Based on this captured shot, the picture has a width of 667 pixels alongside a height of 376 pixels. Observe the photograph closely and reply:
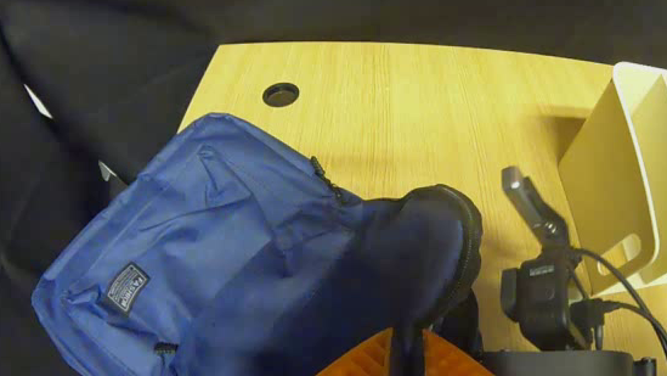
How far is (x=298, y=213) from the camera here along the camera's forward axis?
370 millimetres

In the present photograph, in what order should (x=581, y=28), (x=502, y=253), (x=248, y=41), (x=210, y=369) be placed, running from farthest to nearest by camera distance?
(x=248, y=41), (x=581, y=28), (x=502, y=253), (x=210, y=369)

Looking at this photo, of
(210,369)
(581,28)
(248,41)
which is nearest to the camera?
(210,369)

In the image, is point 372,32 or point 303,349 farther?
point 372,32

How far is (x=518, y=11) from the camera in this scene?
52.5 cm

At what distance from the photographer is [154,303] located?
0.312m

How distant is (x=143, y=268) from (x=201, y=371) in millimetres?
116

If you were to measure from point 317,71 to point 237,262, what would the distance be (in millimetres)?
411

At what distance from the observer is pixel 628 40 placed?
0.523 m

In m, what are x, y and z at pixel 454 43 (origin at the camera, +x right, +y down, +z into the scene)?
(0.210, -0.296, 0.626)

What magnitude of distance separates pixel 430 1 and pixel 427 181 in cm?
33.6

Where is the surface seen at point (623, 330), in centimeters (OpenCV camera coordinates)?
(33.3, 19.8, 33.5)

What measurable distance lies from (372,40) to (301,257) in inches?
18.98

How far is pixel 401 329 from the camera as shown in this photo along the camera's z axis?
142 millimetres

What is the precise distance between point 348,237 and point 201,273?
0.471ft

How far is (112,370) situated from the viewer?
273 millimetres

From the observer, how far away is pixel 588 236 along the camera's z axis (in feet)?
1.273

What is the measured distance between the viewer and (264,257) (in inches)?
13.61

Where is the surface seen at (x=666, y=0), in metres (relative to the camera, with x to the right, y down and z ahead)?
(0.549, -0.371, 0.401)

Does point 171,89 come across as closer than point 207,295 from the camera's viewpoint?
No

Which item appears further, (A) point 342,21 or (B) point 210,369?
(A) point 342,21

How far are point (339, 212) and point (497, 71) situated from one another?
1.424ft

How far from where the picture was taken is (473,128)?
528 mm
